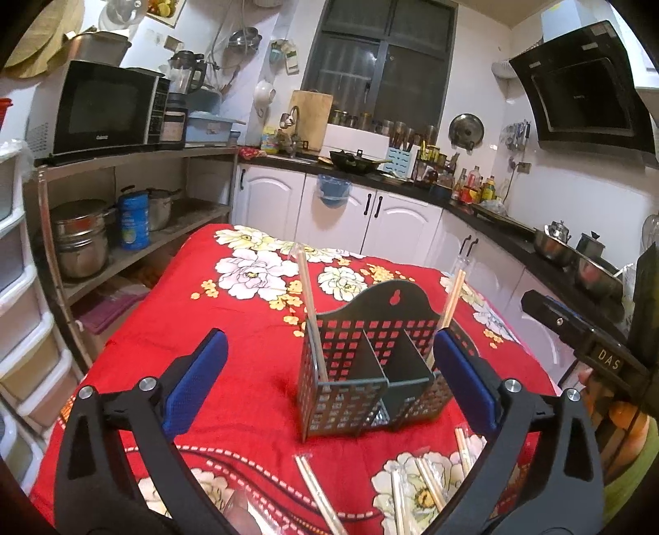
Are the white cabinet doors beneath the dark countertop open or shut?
The white cabinet doors beneath the countertop are shut.
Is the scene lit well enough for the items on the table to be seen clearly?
Yes, the scene is brightly lit and the items on the table are clearly visible.
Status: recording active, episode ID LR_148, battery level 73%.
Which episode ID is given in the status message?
The episode ID given in the status message is LR_148.
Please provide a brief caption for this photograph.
Robot gripper facing a utensil basket in a kitchen
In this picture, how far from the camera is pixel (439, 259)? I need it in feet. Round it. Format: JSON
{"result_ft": 4}
